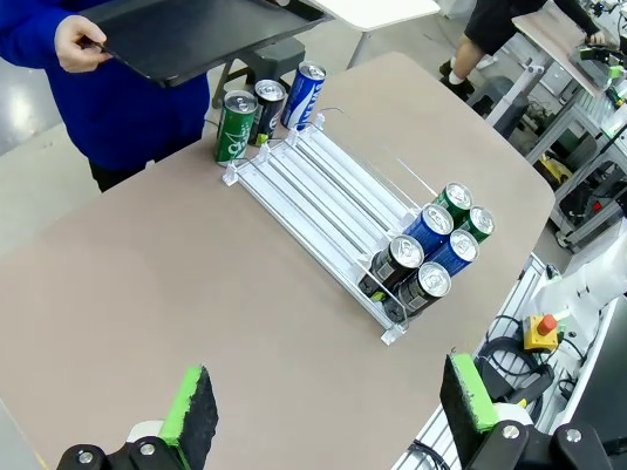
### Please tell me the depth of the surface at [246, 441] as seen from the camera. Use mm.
496

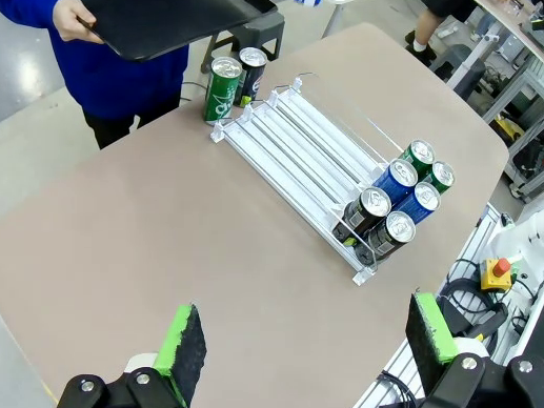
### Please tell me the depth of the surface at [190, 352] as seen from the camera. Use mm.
123

